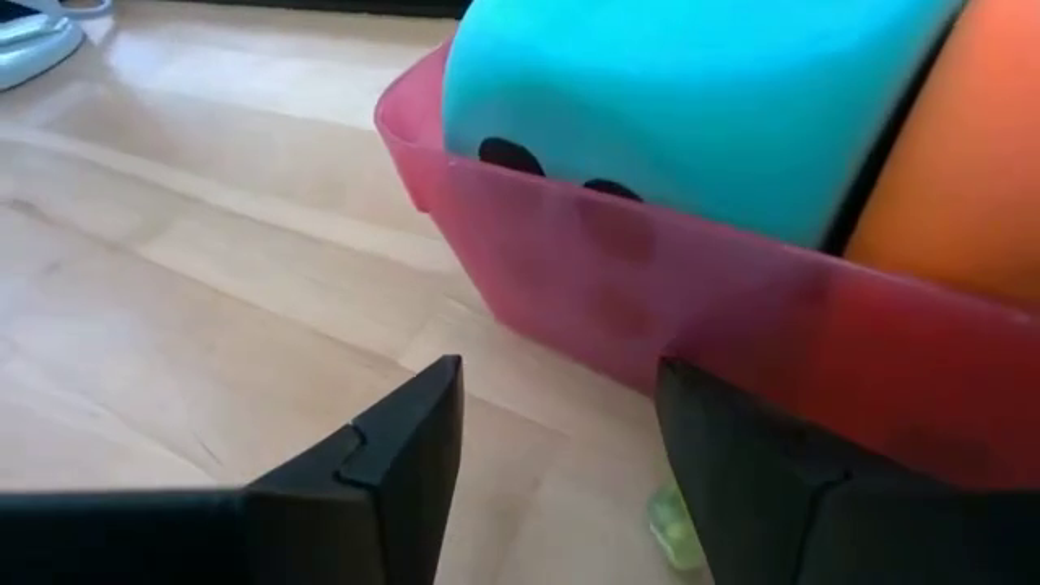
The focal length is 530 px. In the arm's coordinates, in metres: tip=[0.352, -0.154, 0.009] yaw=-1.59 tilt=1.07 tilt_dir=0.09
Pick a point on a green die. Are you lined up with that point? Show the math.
Green die: pixel (673, 527)
Going straight down, the gripper lands at: (580, 424)
Error right in the image ≈ 0.017 m
Error up in the image ≈ -0.024 m
Image right, in the arm's axes = (cos(yaw), sin(yaw)) = (cos(-1.59), sin(-1.59)) = (-0.019, -1.000)
Image up, in the arm's axes = (-sin(yaw), cos(yaw)) = (1.000, -0.019)
Move = error right × image right + error up × image up = 0.017 × (-0.019, -1.000) + (-0.024) × (1.000, -0.019) = (-0.024, -0.017) m
Goal = tip + move = (0.352, -0.154) + (-0.024, -0.017) = (0.328, -0.171) m
Length of the move = √((-0.024)² + (-0.017)²) = 0.029 m
Lined up (within 0.02 m)? 0.029 ≥ 0.02, so no
